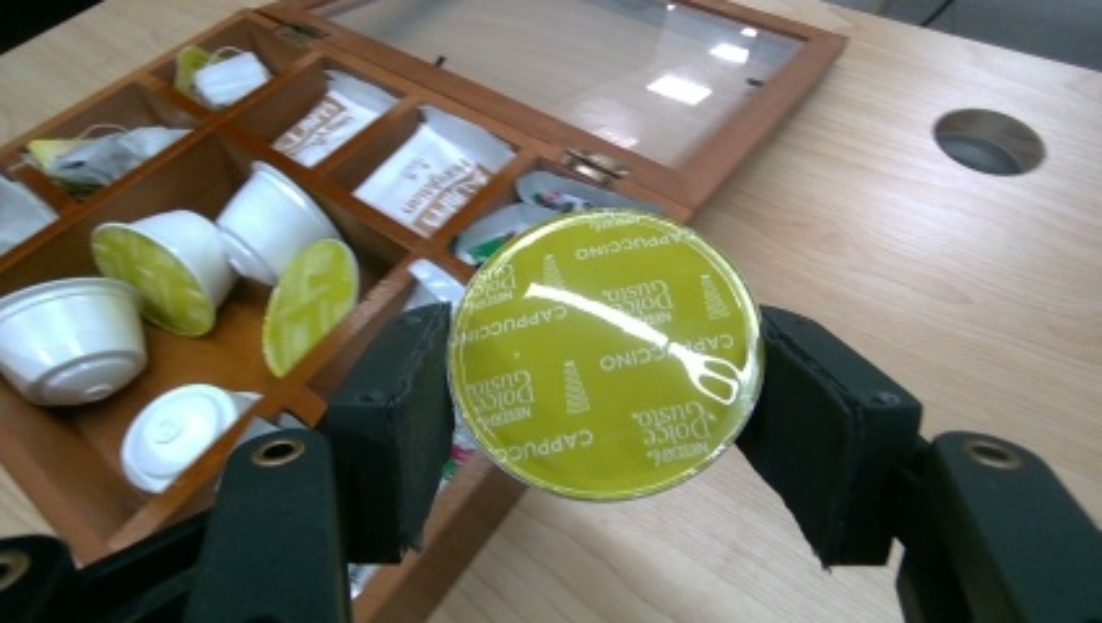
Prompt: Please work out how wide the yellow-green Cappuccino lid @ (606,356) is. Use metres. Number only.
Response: 0.05

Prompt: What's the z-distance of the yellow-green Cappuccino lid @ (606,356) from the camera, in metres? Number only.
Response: 0.08

